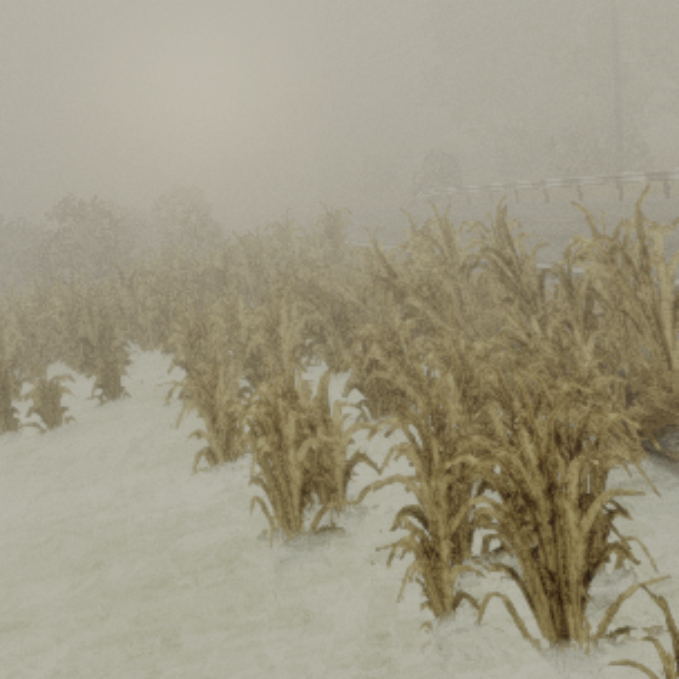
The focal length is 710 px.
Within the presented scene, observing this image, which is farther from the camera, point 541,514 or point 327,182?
point 327,182

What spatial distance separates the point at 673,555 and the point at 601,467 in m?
1.44

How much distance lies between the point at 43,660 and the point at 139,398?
6976 mm

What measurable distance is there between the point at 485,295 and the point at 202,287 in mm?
7883

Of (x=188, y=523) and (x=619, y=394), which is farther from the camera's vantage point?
(x=188, y=523)

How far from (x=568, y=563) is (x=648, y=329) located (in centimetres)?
311

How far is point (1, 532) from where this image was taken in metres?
8.58

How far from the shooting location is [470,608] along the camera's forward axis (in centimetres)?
557

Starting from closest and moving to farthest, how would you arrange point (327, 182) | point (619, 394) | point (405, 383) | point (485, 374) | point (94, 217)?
point (485, 374), point (619, 394), point (405, 383), point (94, 217), point (327, 182)

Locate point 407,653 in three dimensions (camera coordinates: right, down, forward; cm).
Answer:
(45, 218, 545)

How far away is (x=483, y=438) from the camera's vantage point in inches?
203

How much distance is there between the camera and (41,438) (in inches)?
411

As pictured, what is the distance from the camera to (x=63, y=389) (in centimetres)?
1027

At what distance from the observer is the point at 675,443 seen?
6.42 metres

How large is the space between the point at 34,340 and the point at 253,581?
9.13 m

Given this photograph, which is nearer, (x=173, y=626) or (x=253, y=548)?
(x=173, y=626)

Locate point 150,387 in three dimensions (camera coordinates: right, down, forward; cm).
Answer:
(-353, 84, 1321)

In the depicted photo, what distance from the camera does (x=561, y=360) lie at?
273 inches

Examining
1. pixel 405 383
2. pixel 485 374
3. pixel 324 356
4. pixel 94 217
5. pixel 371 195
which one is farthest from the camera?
pixel 371 195

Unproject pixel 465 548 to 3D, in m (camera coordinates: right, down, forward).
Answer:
(0.88, 1.46, 5.45)

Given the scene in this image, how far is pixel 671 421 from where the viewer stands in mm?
6596
